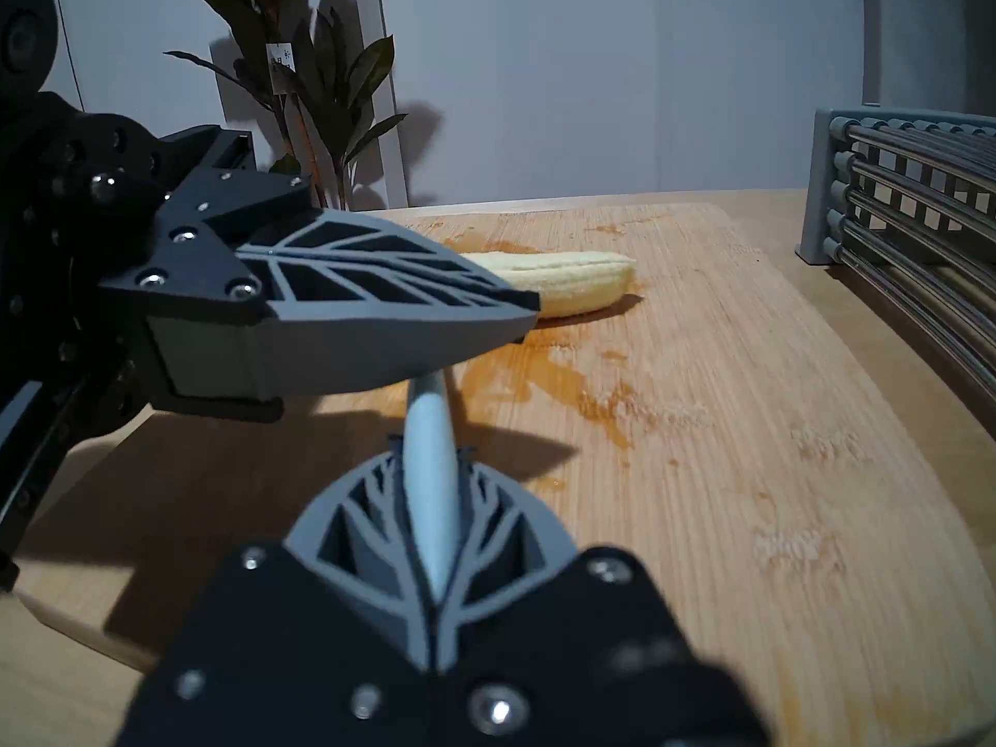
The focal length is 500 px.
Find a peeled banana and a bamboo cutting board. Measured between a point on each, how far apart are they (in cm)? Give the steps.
Peeled banana: pixel (578, 280), depth ≈ 20.2 cm
Bamboo cutting board: pixel (697, 426), depth ≈ 14.3 cm
Difference in the image plane ≈ 5.1 cm
Depth difference = 20.2 - 14.3 = 5.9 cm
Straight-line distance = √(difference in the image plane² + depth difference²) = √(5.1² + 5.9²) = 7.8 cm
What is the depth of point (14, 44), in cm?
7.9
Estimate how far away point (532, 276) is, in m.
0.202
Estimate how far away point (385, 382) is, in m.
0.117
